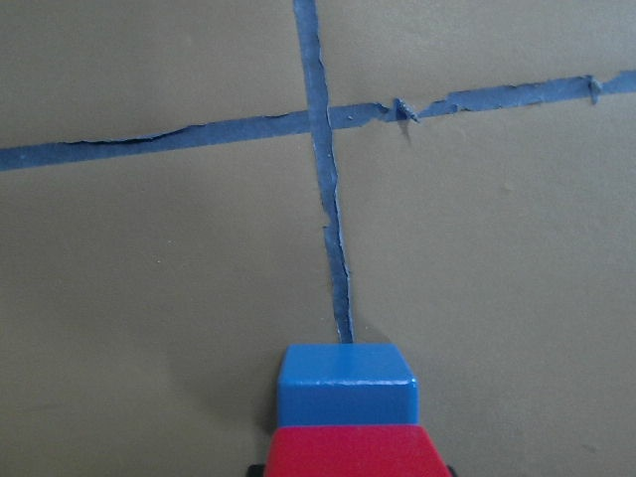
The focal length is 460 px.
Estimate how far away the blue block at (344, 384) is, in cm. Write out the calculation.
True size ≈ 4.8 cm
Opposite edges: (278, 385), (416, 383)
Size in pixels = √((416 - 278)² + (385 - 383)²) = 138 px
Depth = focal length × true size / size in pixels = 460 × 4.8 / 138 = 16.0 cm
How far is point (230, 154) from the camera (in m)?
0.208
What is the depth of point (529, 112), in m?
0.210
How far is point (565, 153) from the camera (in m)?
0.210
